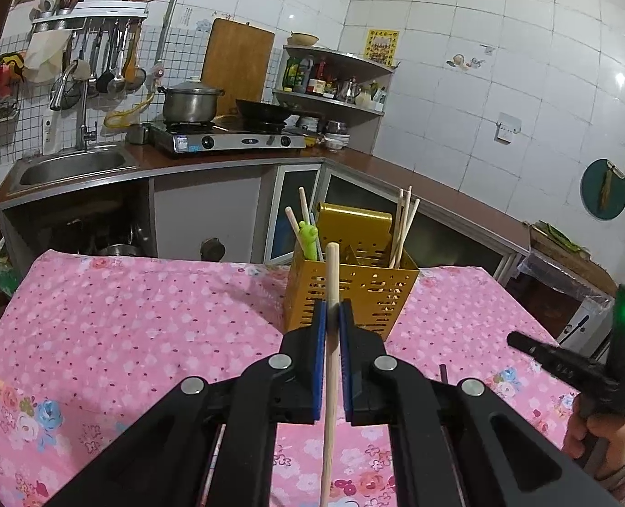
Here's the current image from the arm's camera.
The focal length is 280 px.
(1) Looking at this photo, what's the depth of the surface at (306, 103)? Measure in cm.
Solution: The z-distance from the camera to the surface at (306, 103) is 175.5 centimeters.
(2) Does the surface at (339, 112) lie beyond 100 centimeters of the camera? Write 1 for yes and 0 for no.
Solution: 1
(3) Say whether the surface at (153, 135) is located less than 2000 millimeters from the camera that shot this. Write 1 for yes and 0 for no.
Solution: 1
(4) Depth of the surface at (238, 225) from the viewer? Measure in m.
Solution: In this image, the depth of the surface at (238, 225) is roughly 1.330 meters.
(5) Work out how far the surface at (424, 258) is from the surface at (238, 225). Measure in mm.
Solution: The direct distance between the surface at (424, 258) and the surface at (238, 225) works out to 909 millimeters.
